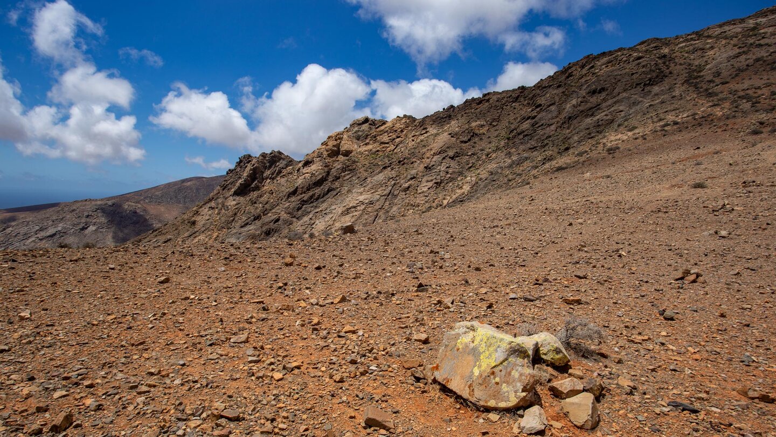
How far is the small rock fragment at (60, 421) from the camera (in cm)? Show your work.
Edges: (70, 412), (54, 433)
True size ≈ 28.6 cm
Apparent size = √((70 − 54)² + (433 − 412)²) = 26 px
Focal length ≈ 370 px
Depth = focal length × true size / apparent size = 370 × 28.6 / 26 = 407.0 cm
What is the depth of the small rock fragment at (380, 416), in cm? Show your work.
Edges: (363, 416), (393, 422)
True size ≈ 35.4 cm
Apparent size = √((393 − 363)² + (422 − 416)²) = 31 px
Depth = focal length × true size / apparent size = 370 × 35.4 / 31 = 422.5 cm
